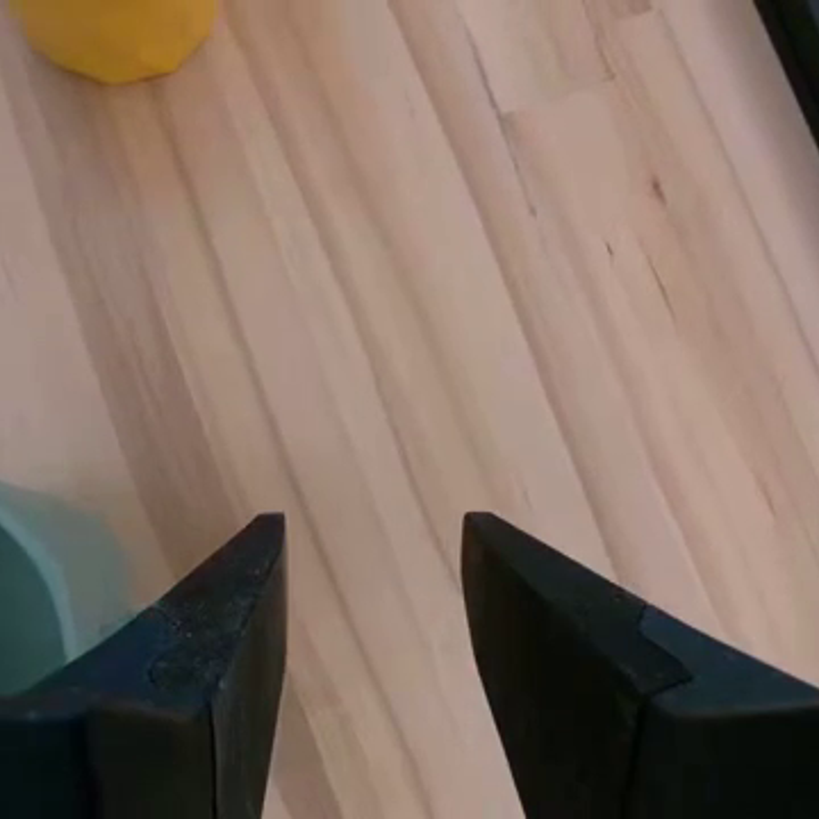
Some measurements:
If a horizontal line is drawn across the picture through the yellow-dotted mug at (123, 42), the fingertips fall below it.
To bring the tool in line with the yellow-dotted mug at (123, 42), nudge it left.
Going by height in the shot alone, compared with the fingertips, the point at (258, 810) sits lower.
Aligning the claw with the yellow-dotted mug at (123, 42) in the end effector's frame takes 71mm left and 85mm up.
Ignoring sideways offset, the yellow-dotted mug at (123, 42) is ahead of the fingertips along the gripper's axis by 167mm.
